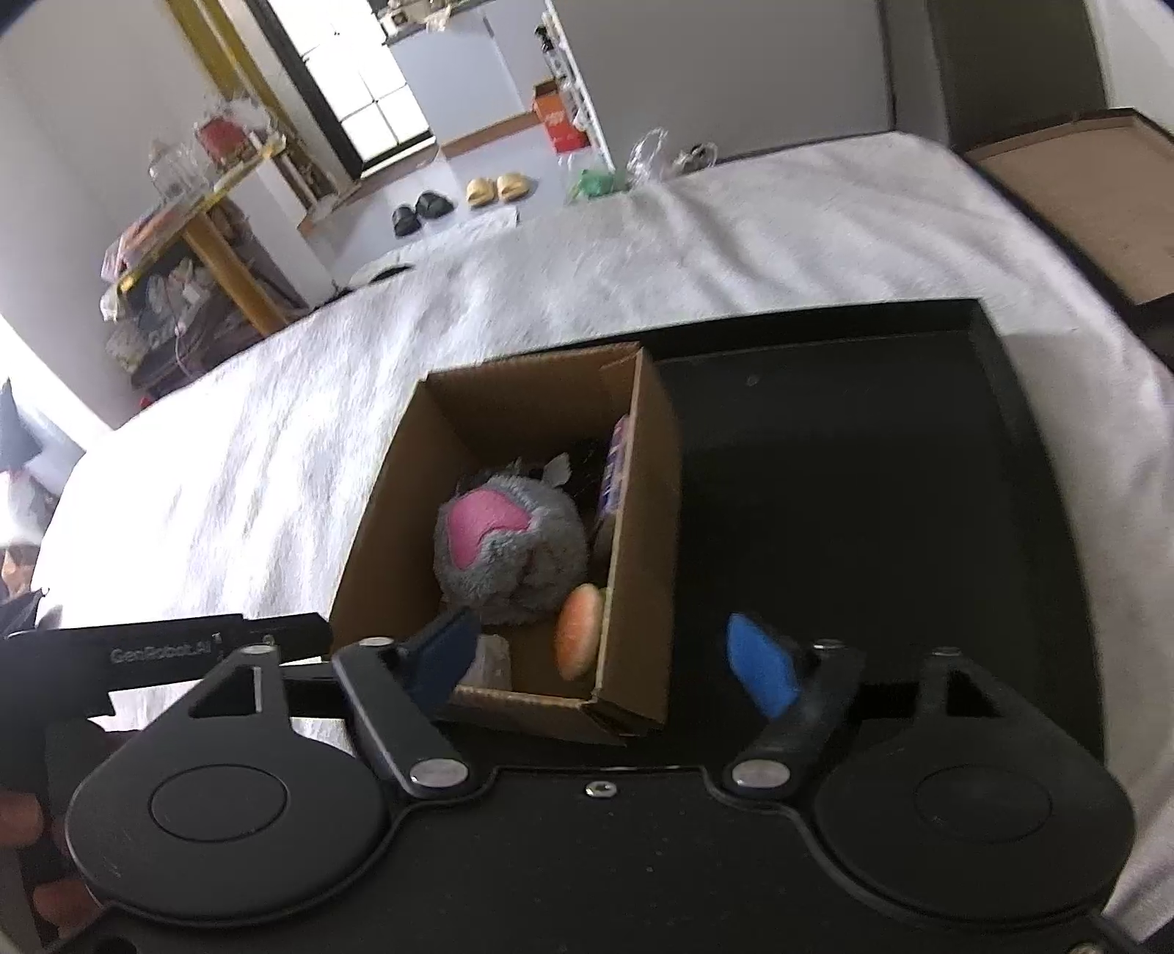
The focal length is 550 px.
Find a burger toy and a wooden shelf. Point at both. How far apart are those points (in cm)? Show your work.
Burger toy: at (578, 632), depth ~ 24.2 cm
Wooden shelf: at (206, 243), depth ~ 87.7 cm
Difference across the image ~ 103.9 cm
Depth difference = 87.7 - 24.2 = 63.5 cm
Straight-line distance = sqrt(difference across the image**2 + depth difference**2) = sqrt(103.9**2 + 63.5**2) = 121.8 cm
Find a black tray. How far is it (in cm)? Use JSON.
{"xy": [881, 470], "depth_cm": 30.2}
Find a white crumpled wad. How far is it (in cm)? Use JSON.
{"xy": [496, 657], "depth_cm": 27.9}
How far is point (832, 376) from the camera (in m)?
0.350
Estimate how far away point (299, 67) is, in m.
1.968
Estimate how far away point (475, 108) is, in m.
2.077
